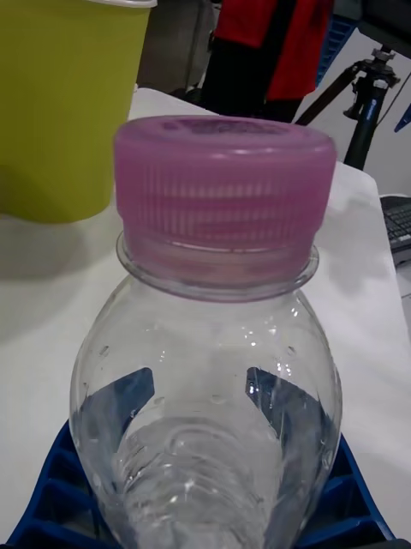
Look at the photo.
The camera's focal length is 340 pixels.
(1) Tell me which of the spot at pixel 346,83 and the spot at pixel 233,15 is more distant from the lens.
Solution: spot at pixel 233,15
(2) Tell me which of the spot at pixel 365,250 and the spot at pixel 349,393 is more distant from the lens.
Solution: spot at pixel 365,250
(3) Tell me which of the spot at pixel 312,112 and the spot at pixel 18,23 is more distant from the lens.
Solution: spot at pixel 312,112
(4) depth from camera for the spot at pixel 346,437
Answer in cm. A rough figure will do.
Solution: 30
